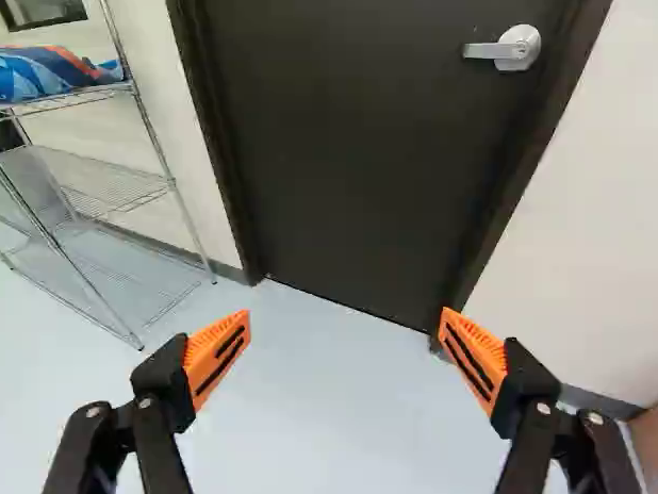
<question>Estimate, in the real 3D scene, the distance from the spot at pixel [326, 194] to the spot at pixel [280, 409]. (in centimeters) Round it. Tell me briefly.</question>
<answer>The spot at pixel [326, 194] and the spot at pixel [280, 409] sit about 79cm from each other.</answer>
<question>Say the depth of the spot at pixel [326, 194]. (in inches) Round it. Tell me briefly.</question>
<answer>The camera sees the spot at pixel [326, 194] at a depth of 37in.</answer>
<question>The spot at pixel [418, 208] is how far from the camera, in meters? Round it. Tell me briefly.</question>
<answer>The spot at pixel [418, 208] appears at a camera distance of 0.81m.</answer>
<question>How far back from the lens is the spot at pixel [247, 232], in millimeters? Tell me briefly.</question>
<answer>The distance between the lens and the spot at pixel [247, 232] is 1216mm.</answer>
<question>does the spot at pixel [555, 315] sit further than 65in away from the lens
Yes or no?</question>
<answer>no</answer>
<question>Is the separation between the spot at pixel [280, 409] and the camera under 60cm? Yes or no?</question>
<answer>no</answer>
